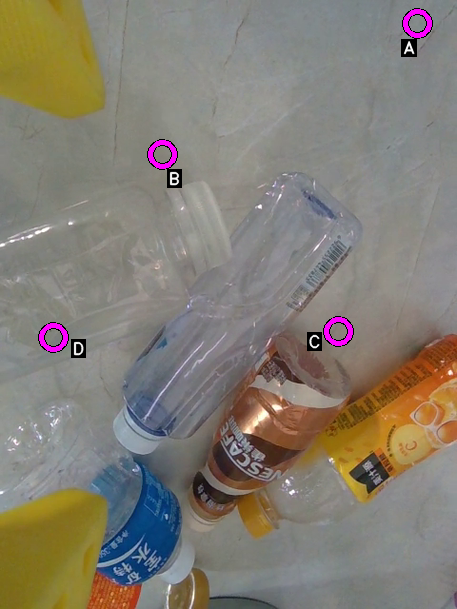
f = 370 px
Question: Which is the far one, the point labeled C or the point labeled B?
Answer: The more distant is the point labeled C.

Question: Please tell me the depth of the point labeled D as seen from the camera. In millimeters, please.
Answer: It's roughly 228 mm from the lens.

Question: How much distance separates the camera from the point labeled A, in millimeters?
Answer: The depth is 198 mm.

